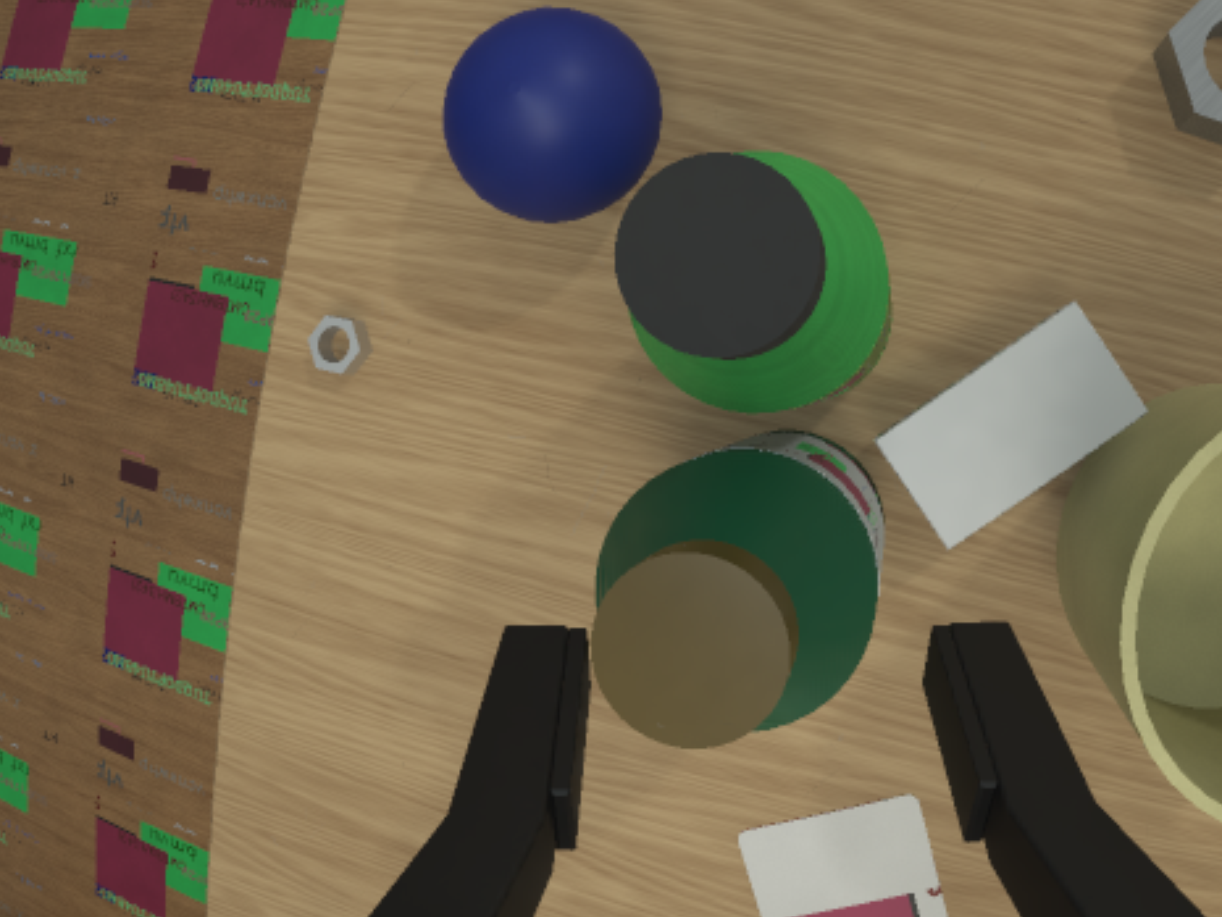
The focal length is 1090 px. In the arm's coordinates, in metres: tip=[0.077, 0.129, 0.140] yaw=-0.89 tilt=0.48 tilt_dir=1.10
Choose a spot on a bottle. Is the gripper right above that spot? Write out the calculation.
Bottle: at (721, 608)
Spot straight below the gripper: (796, 584)
Gap right in the image ≈ -0.009 m
Gap up in the image ≈ 0.000 m
Image right, in the arm's axes = (cos(yaw), sin(yaw)) = (cos(-0.89), sin(-0.89)) = (0.629, -0.777)
Image up, in the arm's axes = (-sin(yaw), cos(yaw)) = (0.777, 0.629)
Move = gap right · image right + gap up · image up = -0.009 · (0.629, -0.777) + 0.000 · (0.777, 0.629) = (-0.006, 0.007) m
Goal = tip + move = (0.077, 0.129) + (-0.006, 0.007) = (0.071, 0.136) m
Length of the move = √((-0.006)² + 0.007²) = 0.009 m
Lined up (within 0.02 m)? 0.009 < 0.02, so yes
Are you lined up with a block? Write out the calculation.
Block: at (1010, 424)
Spot straight below the gripper: (796, 584)
Gap right in the image ≈ 0.044 m
Gap up in the image ≈ 0.023 m
Image right, in the arm's axes = (cos(yaw), sin(yaw)) = (cos(-0.89), sin(-0.89)) = (0.629, -0.777)
Image up, in the arm's axes = (-sin(yaw), cos(yaw)) = (0.777, 0.629)
Move = gap right · image right + gap up · image up = 0.044 · (0.629, -0.777) + 0.023 · (0.777, 0.629) = (0.046, -0.020) m
Goal = tip + move = (0.077, 0.129) + (0.046, -0.020) = (0.123, 0.109) m
Length of the move = √(0.046² + (-0.020)²) = 0.050 m
Lined up (within 0.02 m)? 0.050 ≥ 0.02, so no
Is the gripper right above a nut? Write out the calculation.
Nut: at (327, 337)
Spot straight below the gripper: (796, 584)
Gap right in the image ≈ -0.151 m
Gap up in the image ≈ 0.047 m
Image right, in the arm's axes = (cos(yaw), sin(yaw)) = (cos(-0.89), sin(-0.89)) = (0.629, -0.777)
Image up, in the arm's axes = (-sin(yaw), cos(yaw)) = (0.777, 0.629)
Move = gap right · image right + gap up · image up = -0.151 · (0.629, -0.777) + 0.047 · (0.777, 0.629) = (-0.058, 0.147) m
Goal = tip + move = (0.077, 0.129) + (-0.058, 0.147) = (0.019, 0.276) m
Length of the move = √((-0.058)² + 0.147²) = 0.158 m
Lined up (within 0.02 m)? 0.158 ≥ 0.02, so no
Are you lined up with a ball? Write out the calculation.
Ball: at (553, 114)
Spot straight below the gripper: (796, 584)
Gap right in the image ≈ -0.063 m
Gap up in the image ≈ 0.096 m
Image right, in the arm's axes = (cos(yaw), sin(yaw)) = (cos(-0.89), sin(-0.89)) = (0.629, -0.777)
Image up, in the arm's axes = (-sin(yaw), cos(yaw)) = (0.777, 0.629)
Move = gap right · image right + gap up · image up = -0.063 · (0.629, -0.777) + 0.096 · (0.777, 0.629) = (0.035, 0.109) m
Goal = tip + move = (0.077, 0.129) + (0.035, 0.109) = (0.112, 0.238) m
Length of the move = √(0.035² + 0.109²) = 0.114 m
Lined up (within 0.02 m)? 0.114 ≥ 0.02, so no
